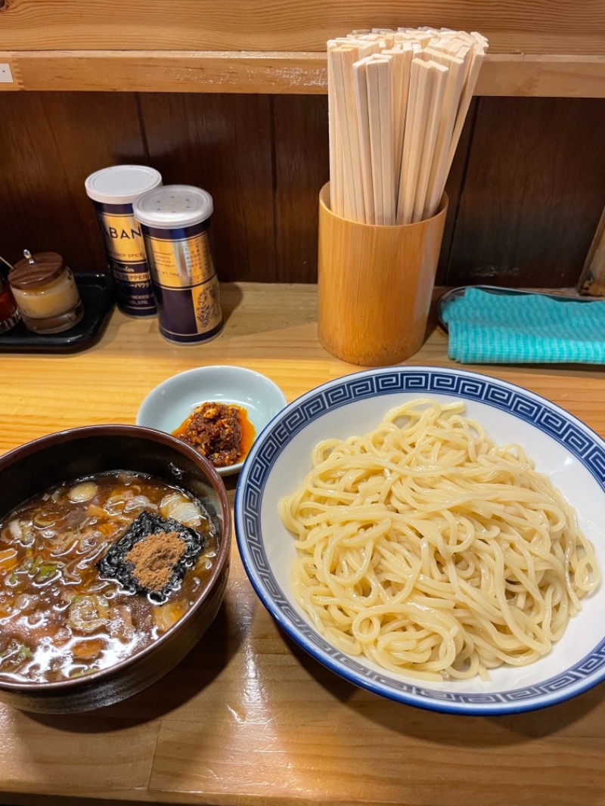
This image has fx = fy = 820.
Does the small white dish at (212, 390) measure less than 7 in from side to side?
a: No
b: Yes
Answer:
b: Yes
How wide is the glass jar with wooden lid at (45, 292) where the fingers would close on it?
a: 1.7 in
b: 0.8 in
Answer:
a: 1.7 in
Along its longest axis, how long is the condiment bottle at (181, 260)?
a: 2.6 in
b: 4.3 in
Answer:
b: 4.3 in
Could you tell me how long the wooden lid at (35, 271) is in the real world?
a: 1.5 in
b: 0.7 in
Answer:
a: 1.5 in
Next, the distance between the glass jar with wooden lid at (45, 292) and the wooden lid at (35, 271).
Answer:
0.6 in
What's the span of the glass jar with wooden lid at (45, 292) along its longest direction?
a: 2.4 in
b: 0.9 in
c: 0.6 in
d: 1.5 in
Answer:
a: 2.4 in
